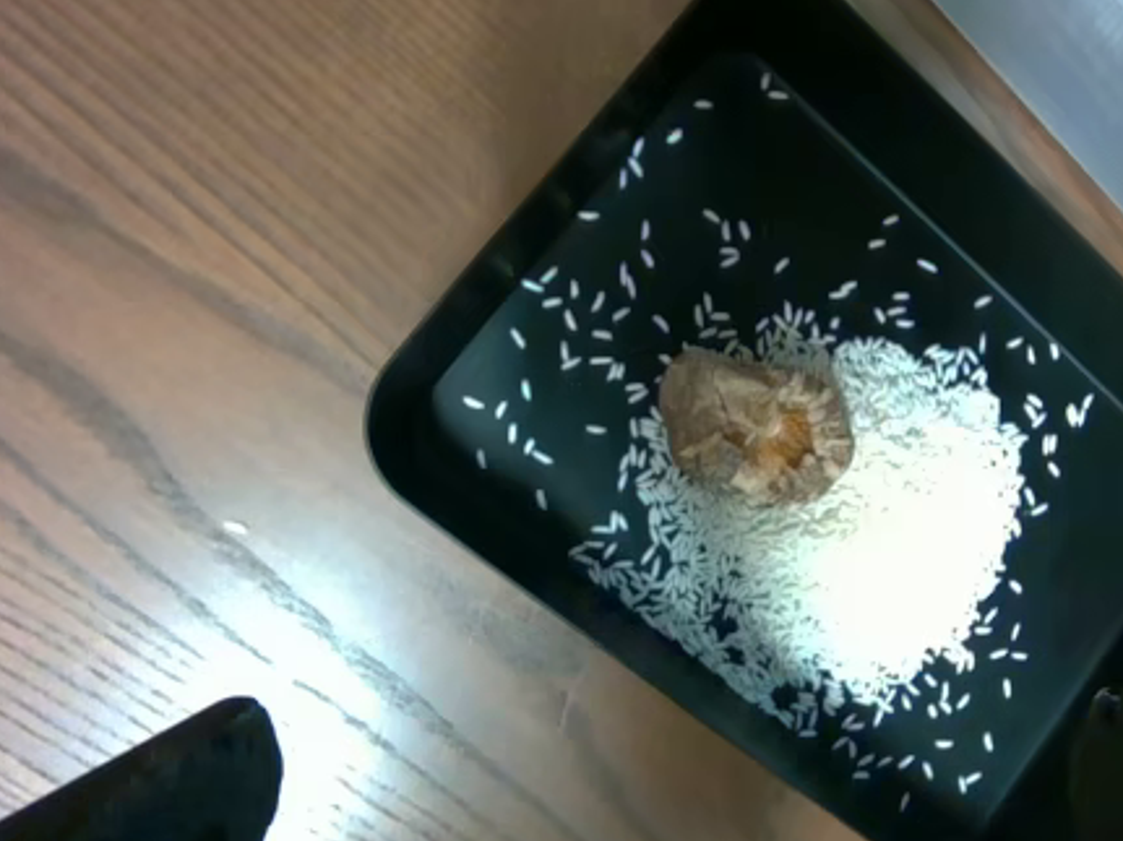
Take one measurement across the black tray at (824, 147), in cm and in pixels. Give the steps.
Real size ≈ 19.7 cm
Opposite edges: (676, 696), (1064, 230)
Size in the image = √((1064 - 676)² + (696 - 230)²) = 606 px
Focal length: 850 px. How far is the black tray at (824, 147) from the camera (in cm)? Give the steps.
Distance from the camera = focal length × real size / size in the image = 850 × 19.7 / 606 = 27.6 cm
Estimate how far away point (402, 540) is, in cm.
26.1
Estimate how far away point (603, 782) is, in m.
0.278
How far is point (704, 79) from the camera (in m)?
0.274
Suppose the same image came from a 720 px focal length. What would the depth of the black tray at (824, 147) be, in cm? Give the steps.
Distance from the camera = focal length × real size / size in the image = 720 × 19.7 / 606 = 23.4 cm
